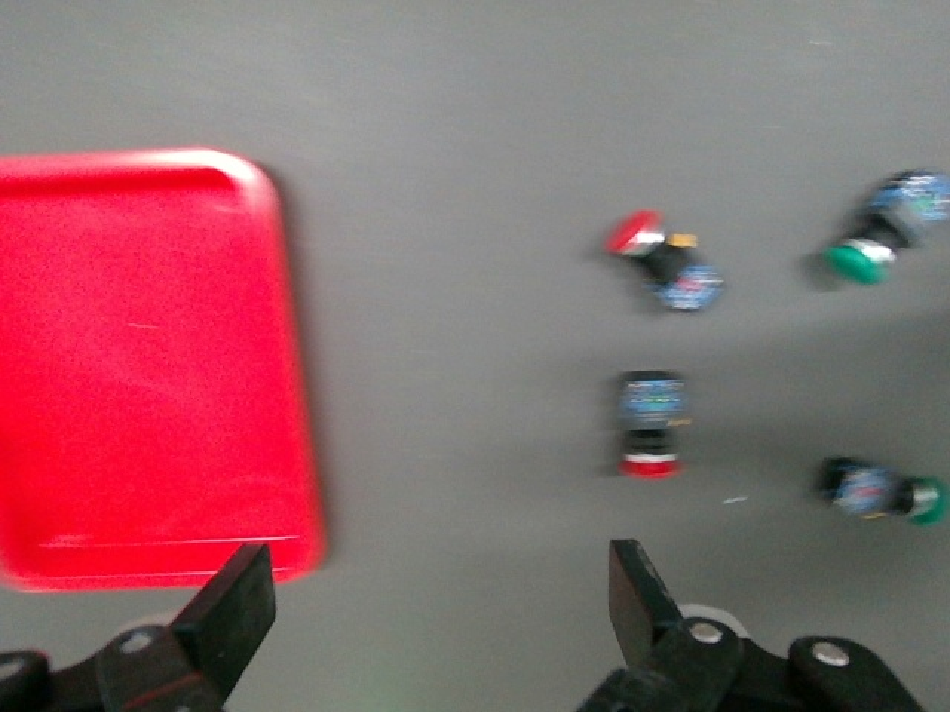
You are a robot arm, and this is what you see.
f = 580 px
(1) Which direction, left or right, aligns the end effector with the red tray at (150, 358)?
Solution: The answer is left.
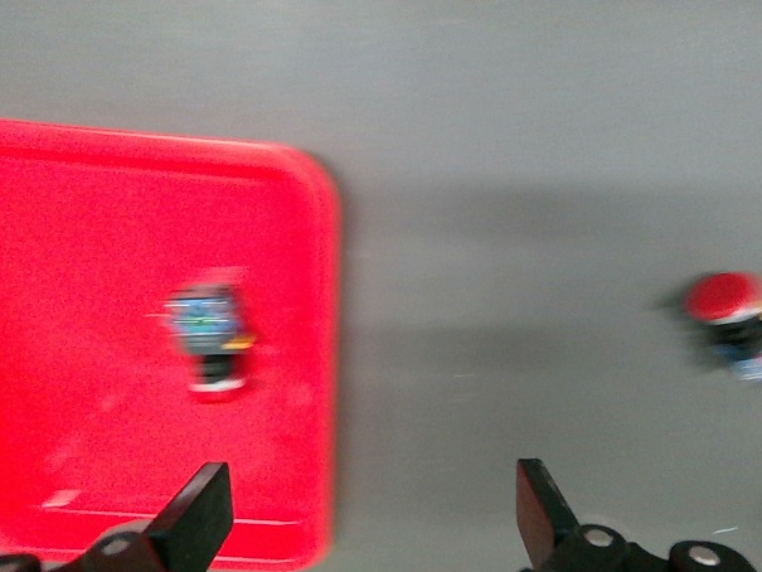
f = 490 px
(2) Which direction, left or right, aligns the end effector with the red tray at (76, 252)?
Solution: The answer is left.
